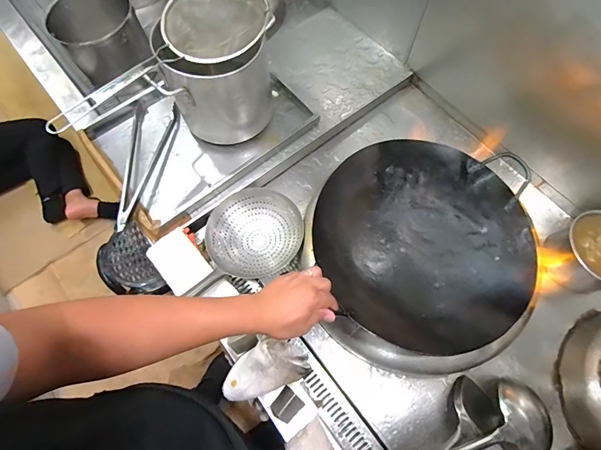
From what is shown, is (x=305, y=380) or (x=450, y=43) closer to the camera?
(x=305, y=380)

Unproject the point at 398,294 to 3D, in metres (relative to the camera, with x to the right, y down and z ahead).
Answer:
(0.200, 0.142, 0.695)

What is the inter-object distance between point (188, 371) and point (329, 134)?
107.8 centimetres

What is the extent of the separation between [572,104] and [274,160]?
795 millimetres

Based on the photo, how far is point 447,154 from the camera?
75.2 cm

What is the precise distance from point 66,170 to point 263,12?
4.811 feet

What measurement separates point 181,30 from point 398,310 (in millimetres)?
788

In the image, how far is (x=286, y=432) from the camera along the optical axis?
65.6 centimetres

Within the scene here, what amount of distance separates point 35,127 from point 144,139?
1072mm

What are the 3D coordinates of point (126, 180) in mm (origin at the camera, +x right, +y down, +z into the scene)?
(-431, -110, 839)

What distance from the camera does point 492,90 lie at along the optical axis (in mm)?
995

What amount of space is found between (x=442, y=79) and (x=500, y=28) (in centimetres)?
18.9

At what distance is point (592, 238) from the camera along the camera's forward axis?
753mm

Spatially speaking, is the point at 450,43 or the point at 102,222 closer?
the point at 450,43

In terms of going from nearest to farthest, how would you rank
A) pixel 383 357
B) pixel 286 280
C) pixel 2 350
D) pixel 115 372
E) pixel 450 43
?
pixel 2 350
pixel 115 372
pixel 286 280
pixel 383 357
pixel 450 43

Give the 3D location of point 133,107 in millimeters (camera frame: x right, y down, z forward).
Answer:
(-464, -328, 947)

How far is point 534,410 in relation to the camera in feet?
2.20

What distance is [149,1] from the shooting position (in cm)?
118.7

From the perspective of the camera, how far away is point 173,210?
833mm

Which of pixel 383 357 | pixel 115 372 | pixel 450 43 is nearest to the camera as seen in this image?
pixel 115 372

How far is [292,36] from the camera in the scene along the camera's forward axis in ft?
3.64

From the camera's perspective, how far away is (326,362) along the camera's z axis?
789 mm
